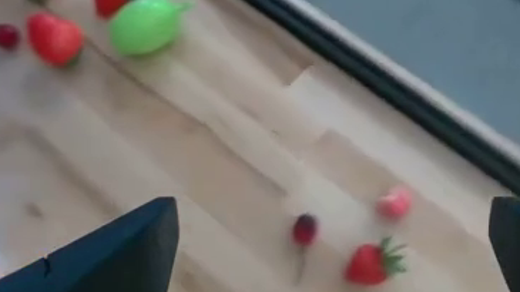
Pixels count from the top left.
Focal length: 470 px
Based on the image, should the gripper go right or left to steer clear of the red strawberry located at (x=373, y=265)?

left

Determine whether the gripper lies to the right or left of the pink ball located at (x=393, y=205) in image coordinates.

left

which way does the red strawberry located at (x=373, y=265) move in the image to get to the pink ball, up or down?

up

